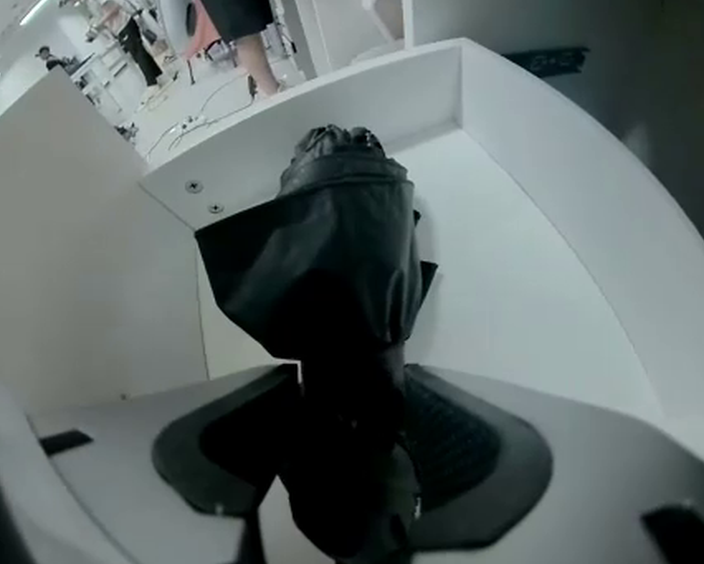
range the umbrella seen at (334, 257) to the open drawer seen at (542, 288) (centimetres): 15
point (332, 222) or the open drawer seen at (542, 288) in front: point (332, 222)
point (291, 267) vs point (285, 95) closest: point (291, 267)
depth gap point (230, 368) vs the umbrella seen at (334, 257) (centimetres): 8
